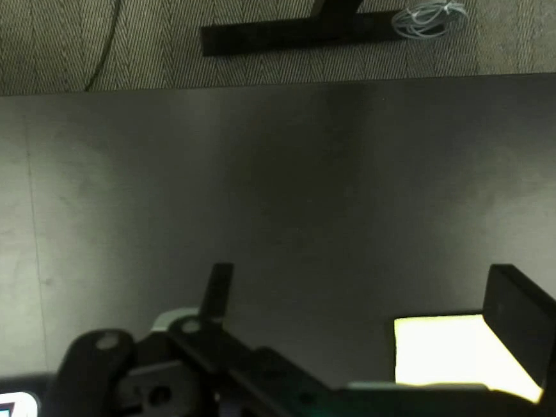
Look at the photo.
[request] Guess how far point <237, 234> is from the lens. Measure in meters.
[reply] 0.529 meters
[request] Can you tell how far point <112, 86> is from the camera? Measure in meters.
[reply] 1.244 meters
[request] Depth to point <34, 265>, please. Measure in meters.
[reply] 0.517 meters
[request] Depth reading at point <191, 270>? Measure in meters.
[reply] 0.528 meters
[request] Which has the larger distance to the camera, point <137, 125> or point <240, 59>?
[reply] point <240, 59>
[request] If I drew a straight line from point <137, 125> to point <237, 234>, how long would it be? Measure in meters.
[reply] 0.162 meters
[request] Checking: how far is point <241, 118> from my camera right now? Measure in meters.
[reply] 0.523 meters
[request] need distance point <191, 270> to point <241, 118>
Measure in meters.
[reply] 0.180 meters
